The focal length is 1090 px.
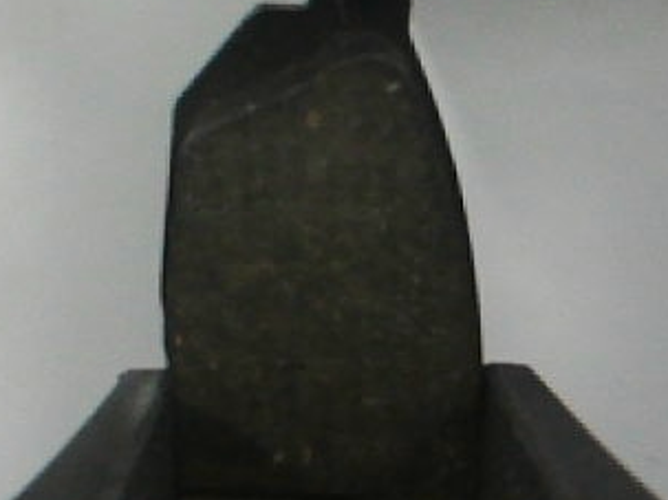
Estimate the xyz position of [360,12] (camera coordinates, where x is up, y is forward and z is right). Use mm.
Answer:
(30, 133, 3)

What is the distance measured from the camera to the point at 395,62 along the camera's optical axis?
0.13 meters

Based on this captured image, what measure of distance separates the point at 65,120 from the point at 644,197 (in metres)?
1.07

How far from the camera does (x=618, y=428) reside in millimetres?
1425

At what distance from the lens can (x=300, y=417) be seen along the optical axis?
0.12 metres

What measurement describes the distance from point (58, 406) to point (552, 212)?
2.709 feet

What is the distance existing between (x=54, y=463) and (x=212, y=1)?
239.4 centimetres

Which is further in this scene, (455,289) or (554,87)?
(554,87)

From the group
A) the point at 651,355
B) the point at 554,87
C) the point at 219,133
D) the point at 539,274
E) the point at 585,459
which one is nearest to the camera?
the point at 585,459

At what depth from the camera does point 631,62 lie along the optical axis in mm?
2112

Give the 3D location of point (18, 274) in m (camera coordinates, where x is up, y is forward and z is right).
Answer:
(-0.038, 1.731, -0.500)

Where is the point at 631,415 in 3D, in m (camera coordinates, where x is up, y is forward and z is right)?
(-0.214, 1.442, 0.386)

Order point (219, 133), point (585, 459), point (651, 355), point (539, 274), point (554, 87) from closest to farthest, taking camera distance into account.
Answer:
point (585, 459) < point (219, 133) < point (651, 355) < point (539, 274) < point (554, 87)

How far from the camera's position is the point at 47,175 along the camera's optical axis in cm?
193.1

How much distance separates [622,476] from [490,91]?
2.01 meters

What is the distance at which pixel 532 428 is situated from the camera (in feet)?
0.37

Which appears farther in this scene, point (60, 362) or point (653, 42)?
point (653, 42)

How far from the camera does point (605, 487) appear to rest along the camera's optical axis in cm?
10.0

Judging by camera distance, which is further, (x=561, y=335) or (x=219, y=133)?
(x=561, y=335)

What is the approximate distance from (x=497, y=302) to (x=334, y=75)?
1.51m

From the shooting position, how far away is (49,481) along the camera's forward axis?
10.2 cm

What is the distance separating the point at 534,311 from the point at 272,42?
1.50m

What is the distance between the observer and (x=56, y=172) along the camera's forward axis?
6.351 ft
